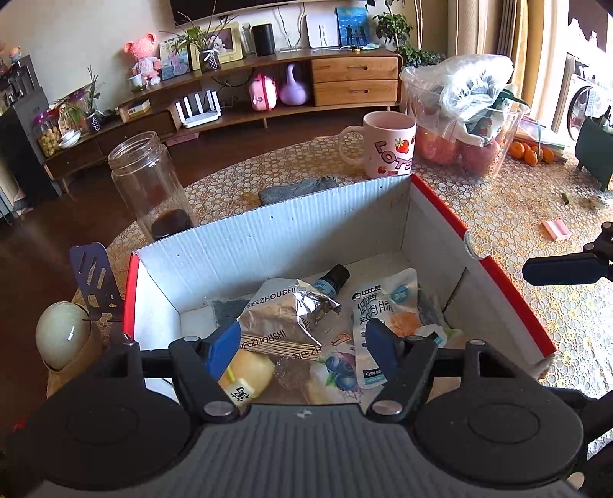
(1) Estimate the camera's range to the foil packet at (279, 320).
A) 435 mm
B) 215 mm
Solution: B)
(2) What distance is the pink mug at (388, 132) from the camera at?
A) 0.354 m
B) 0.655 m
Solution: A)
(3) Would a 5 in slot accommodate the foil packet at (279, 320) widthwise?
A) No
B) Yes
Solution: B)
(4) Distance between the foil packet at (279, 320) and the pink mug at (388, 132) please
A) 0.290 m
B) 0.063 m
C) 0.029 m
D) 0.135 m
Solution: A)
